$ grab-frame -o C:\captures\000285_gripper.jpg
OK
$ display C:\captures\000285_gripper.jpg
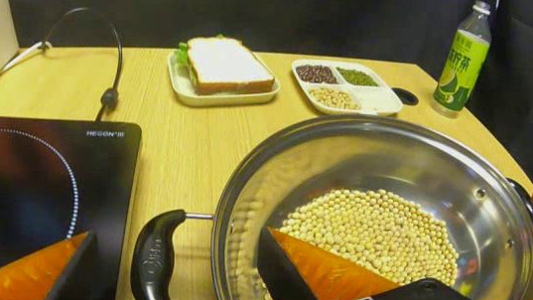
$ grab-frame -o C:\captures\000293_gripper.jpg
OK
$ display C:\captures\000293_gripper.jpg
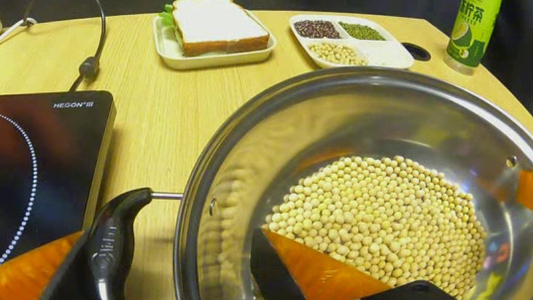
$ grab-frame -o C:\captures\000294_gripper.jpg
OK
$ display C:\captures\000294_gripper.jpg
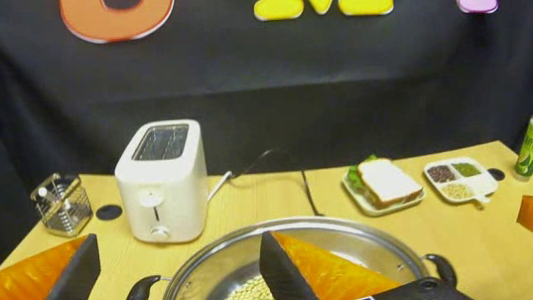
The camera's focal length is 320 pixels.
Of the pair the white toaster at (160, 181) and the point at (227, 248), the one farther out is the white toaster at (160, 181).
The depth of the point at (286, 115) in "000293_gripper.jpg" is 183 millimetres.
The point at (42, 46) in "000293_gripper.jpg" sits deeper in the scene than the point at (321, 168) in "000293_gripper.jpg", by 120 millimetres.
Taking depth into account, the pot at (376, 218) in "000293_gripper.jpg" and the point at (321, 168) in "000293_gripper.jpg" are 56 millimetres apart.
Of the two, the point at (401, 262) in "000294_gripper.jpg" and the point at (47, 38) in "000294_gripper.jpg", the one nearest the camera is the point at (401, 262) in "000294_gripper.jpg".
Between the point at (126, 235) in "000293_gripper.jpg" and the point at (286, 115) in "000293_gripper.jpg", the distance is 113 millimetres.
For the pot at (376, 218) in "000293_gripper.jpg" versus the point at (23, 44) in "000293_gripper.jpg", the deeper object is the point at (23, 44) in "000293_gripper.jpg".
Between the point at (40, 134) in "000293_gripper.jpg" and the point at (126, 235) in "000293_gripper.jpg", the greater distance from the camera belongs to the point at (40, 134) in "000293_gripper.jpg".
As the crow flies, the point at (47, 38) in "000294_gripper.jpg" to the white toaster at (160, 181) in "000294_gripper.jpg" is 489 millimetres.
